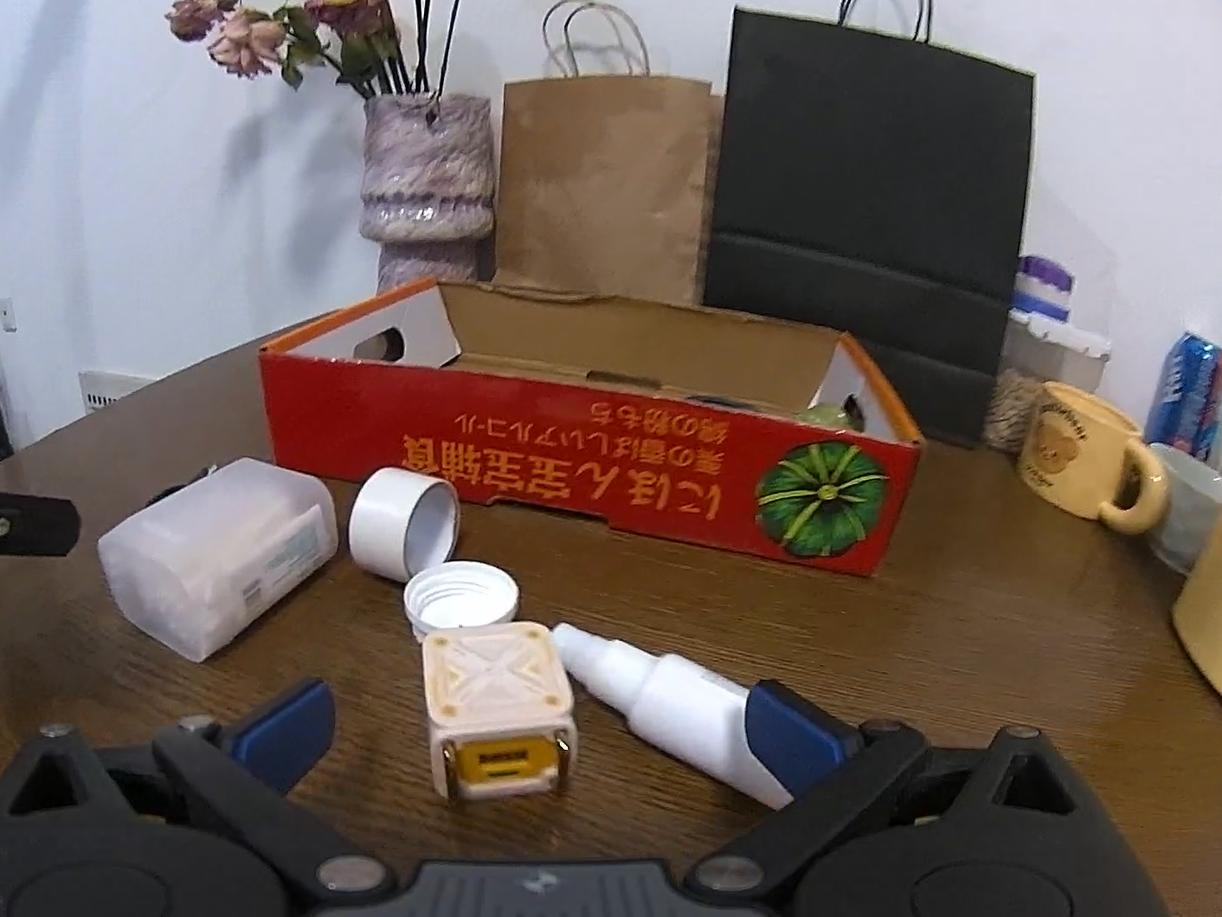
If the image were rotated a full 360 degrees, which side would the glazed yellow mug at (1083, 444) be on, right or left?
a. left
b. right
b. right
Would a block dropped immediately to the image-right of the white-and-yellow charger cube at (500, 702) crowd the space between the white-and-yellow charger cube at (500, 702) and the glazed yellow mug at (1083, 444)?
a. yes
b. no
a. yes
